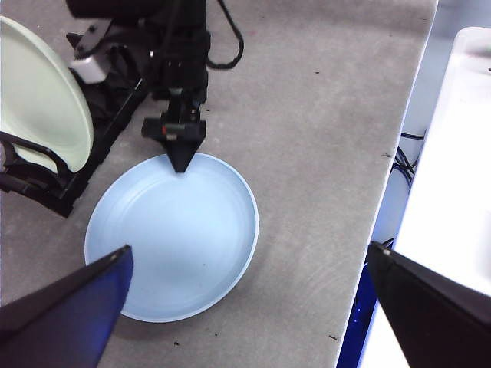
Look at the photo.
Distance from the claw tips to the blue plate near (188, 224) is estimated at 29 centimeters.
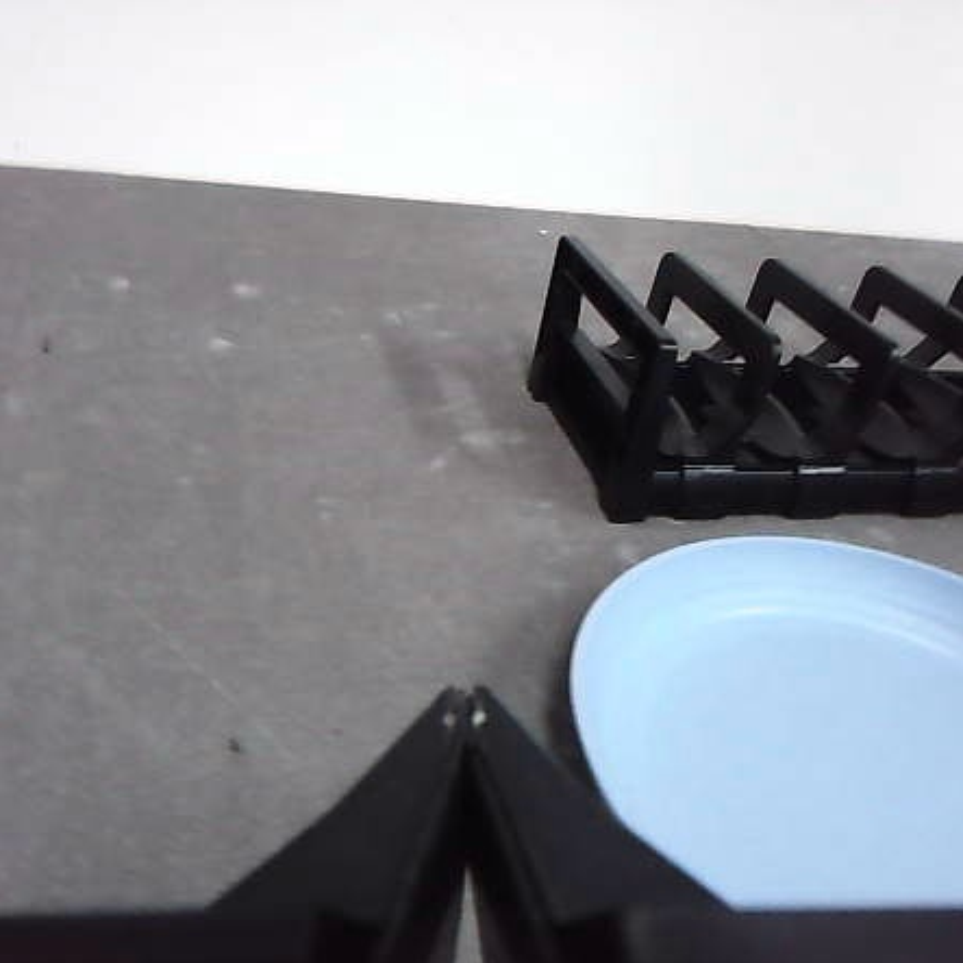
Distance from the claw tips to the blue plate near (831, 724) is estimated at 22 centimeters.
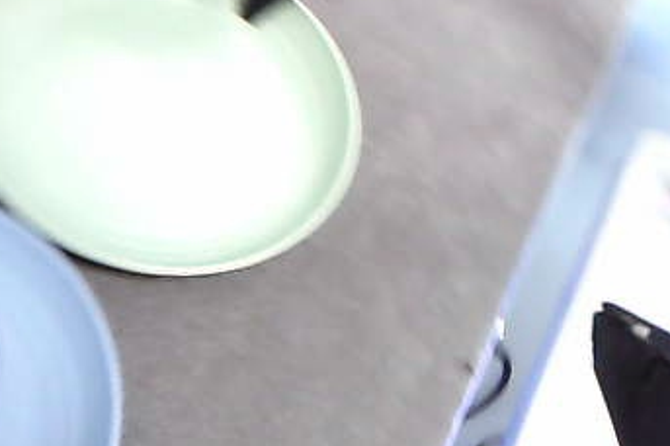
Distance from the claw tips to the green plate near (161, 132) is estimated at 34 centimeters.
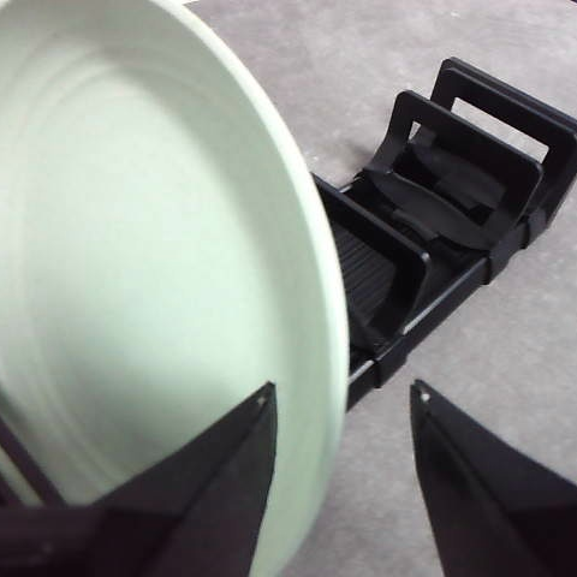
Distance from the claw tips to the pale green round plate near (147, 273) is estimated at 9 centimeters.
